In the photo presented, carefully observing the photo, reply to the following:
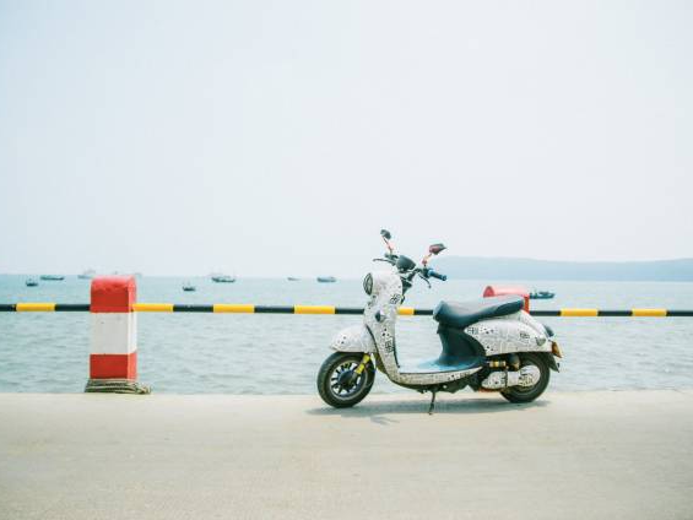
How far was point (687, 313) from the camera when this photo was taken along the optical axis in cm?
754

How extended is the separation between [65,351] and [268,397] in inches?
1117

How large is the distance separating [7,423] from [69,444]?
96 cm

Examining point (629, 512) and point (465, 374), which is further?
point (465, 374)

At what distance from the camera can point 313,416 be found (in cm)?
570

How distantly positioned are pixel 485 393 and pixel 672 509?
11.8 feet

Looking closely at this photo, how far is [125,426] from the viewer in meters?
5.21

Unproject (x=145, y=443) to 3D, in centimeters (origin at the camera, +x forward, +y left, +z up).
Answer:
(468, 152, -139)

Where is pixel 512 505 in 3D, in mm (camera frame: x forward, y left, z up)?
(3455, -922, -1371)

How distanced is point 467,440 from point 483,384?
55.9 inches

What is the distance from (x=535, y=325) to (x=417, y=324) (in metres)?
41.9

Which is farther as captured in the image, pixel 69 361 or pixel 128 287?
pixel 69 361

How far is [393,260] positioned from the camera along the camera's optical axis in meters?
6.22

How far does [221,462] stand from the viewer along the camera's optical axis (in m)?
4.21

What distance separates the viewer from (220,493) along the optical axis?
360cm

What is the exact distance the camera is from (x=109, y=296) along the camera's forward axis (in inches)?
264

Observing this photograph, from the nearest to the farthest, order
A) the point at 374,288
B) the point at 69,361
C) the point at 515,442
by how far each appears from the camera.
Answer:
the point at 515,442 < the point at 374,288 < the point at 69,361

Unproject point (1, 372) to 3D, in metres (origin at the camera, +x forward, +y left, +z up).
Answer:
(25.02, 14.00, -4.57)

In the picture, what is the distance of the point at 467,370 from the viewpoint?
6143 mm

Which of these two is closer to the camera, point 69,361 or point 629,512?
point 629,512

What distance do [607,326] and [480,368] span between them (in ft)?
162

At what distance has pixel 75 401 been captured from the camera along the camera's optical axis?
20.2 ft

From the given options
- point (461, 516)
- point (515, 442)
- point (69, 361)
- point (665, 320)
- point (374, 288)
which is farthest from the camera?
point (665, 320)
